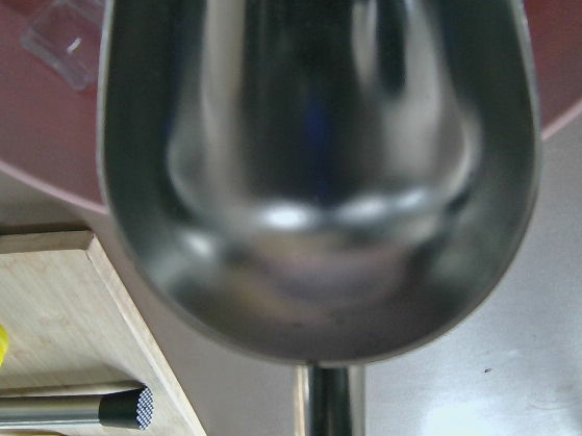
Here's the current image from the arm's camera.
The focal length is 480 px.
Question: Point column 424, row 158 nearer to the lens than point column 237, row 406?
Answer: Yes.

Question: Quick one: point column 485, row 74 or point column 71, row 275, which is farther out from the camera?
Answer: point column 71, row 275

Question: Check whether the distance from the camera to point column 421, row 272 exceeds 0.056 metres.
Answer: Yes.

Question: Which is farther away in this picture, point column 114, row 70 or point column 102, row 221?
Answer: point column 102, row 221

